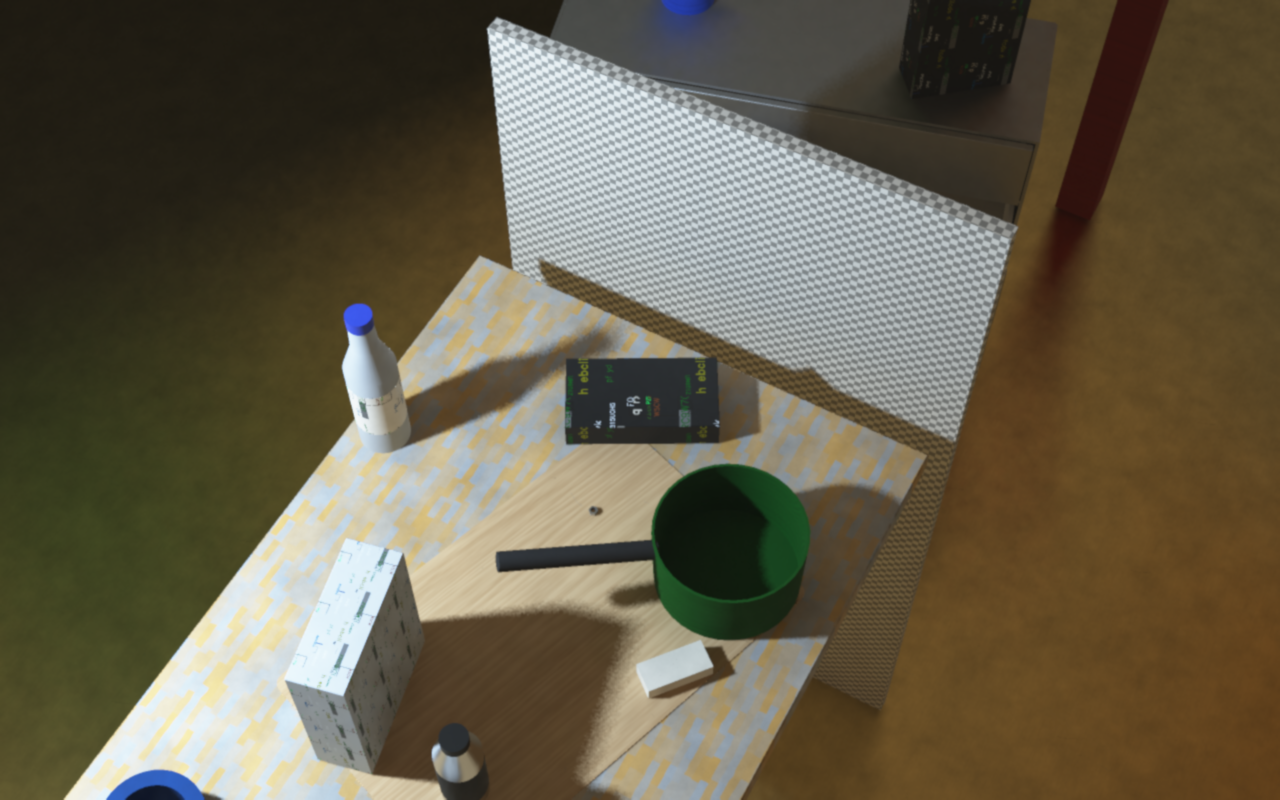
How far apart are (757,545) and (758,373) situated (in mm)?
340

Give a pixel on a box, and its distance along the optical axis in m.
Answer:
(642, 401), 2.017 m

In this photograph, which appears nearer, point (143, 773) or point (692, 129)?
point (143, 773)

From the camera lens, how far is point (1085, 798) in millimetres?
2717

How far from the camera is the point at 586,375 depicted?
2.037 metres

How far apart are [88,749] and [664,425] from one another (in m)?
1.301

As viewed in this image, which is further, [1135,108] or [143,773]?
[1135,108]

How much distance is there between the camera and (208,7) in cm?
368.7

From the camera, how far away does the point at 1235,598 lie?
2.908 m

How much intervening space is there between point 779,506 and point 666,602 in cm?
16.5

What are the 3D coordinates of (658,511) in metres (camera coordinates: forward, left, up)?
(1.875, -0.020, -0.120)

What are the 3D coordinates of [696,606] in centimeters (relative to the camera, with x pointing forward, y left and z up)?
(183.6, -6.0, -21.8)

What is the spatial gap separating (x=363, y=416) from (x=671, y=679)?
0.460 metres

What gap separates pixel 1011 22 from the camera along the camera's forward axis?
2.520 m

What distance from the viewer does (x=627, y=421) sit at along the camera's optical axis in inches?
78.80

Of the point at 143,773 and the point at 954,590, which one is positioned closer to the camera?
the point at 143,773

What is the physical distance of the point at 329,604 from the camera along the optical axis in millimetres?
1691

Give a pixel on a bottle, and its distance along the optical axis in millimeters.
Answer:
(374, 385), 1909 millimeters

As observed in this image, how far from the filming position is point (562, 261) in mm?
2257
